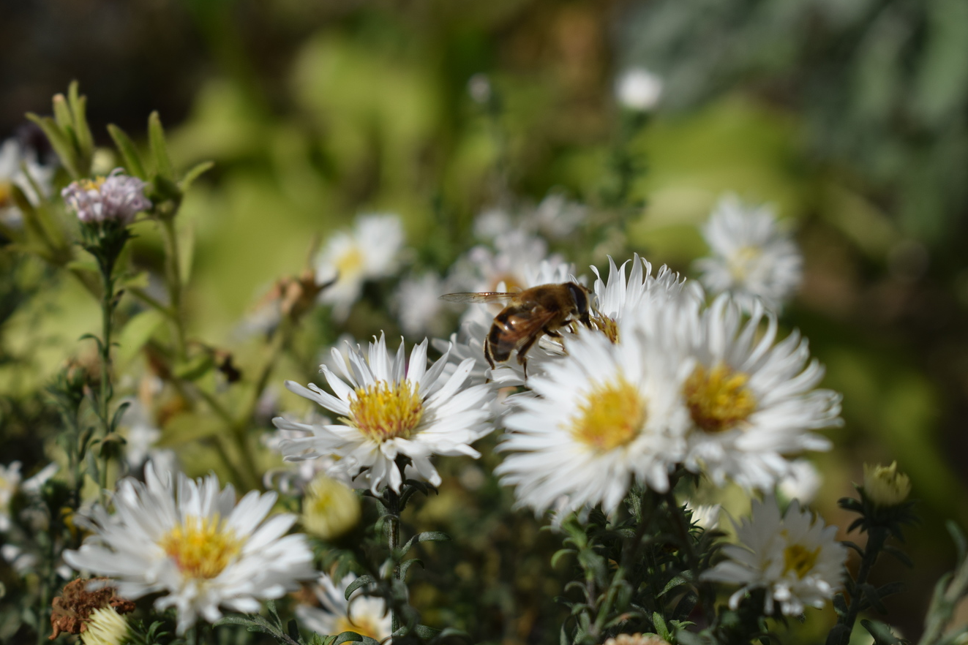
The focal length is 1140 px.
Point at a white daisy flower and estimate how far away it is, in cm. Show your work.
Pixel: (192, 546)
Edge pixels: (83, 523), (309, 563)
Span in pixels = sqrt((309 - 83)^2 + (563 - 523)^2) = 230 px
Actual span ≈ 2.6 cm
Depth = focal length * actual span / span in pixels = 1140 * 2.6 / 230 = 12.9 cm
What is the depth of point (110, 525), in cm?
12.9
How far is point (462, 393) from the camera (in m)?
0.145
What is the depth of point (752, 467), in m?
0.122
